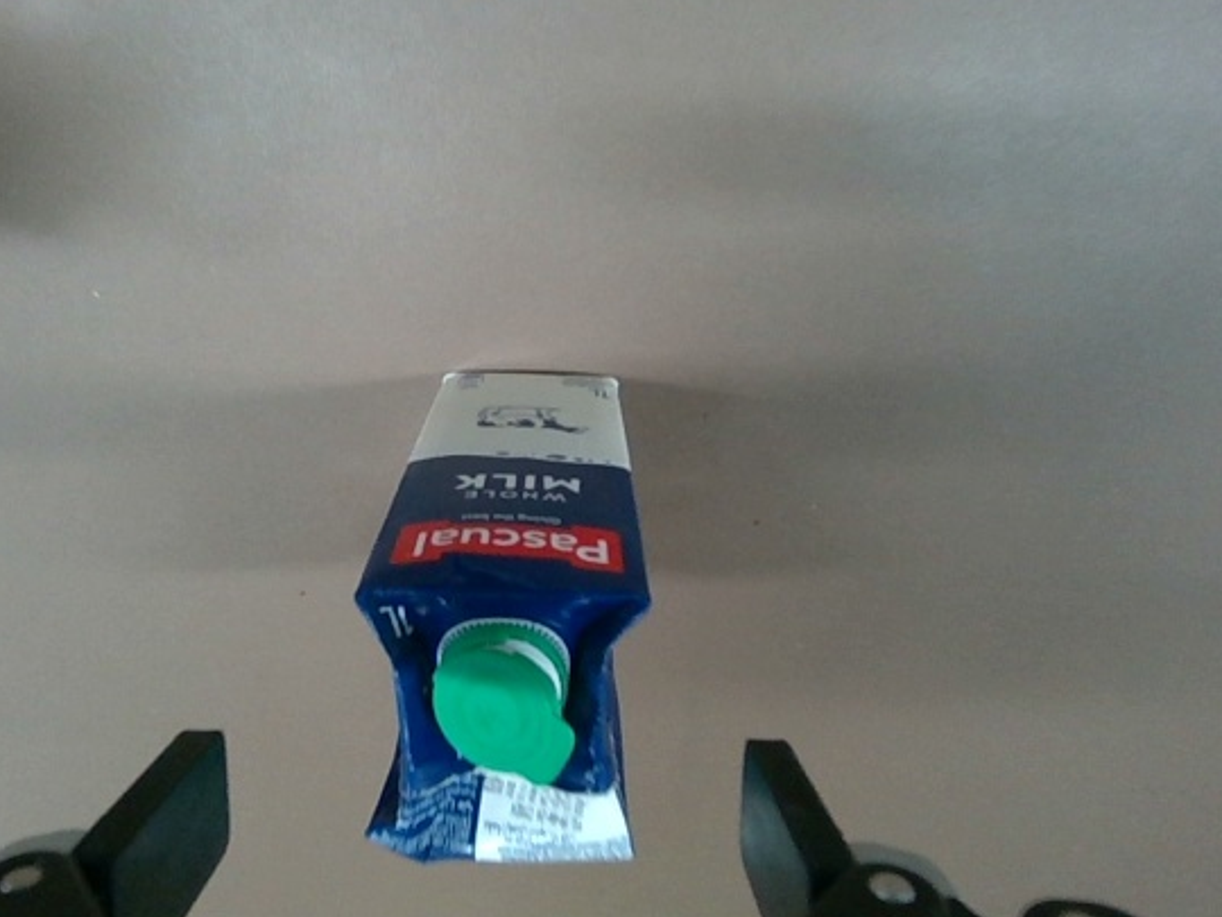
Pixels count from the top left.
- How far is the green cap from me, looking through this camera?
- 18.8 cm
- For my lab report, what is the width of the green cap?
- 2.8 cm
